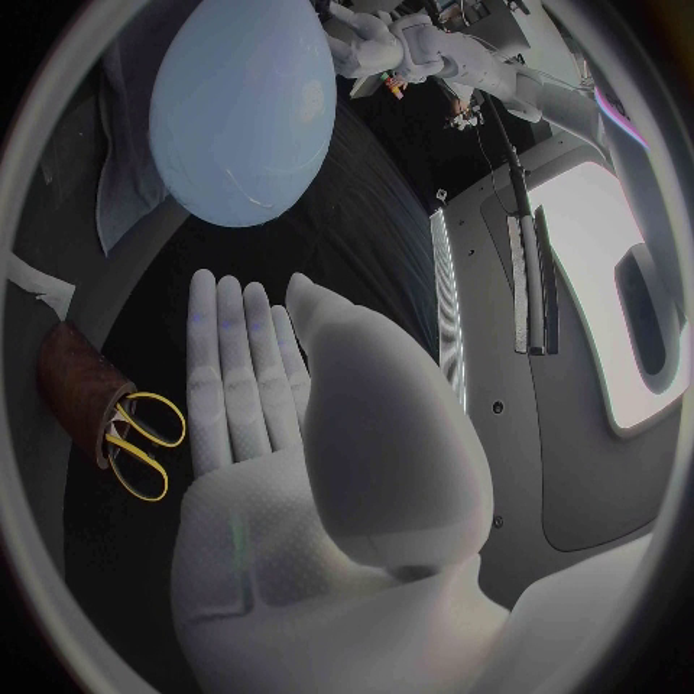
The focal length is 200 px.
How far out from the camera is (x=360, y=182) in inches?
57.75

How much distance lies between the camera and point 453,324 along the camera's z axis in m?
1.700

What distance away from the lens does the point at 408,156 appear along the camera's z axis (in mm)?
2270

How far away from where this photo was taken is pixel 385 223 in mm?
1576

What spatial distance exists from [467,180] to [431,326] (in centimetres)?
215.9

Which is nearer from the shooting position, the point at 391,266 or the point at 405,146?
the point at 391,266

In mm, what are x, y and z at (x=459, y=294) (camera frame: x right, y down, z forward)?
(1206, -426, 1766)

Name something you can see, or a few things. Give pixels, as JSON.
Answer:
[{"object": "brown holder", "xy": [70, 379]}, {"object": "scissors", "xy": [136, 443]}]

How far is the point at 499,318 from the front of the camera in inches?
51.89

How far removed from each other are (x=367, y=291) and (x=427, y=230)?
6.294 ft

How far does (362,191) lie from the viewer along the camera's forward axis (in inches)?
56.55

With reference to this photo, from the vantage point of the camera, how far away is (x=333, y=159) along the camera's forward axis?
4.199ft

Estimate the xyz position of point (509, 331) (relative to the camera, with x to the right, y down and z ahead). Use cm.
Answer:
(133.5, -8.9, 120.8)

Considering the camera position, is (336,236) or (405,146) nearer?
(336,236)

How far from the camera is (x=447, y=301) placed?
1.863 meters

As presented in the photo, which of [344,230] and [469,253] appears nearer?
[344,230]

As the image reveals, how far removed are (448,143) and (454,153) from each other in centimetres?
14.7

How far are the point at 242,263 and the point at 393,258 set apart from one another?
1.226 m
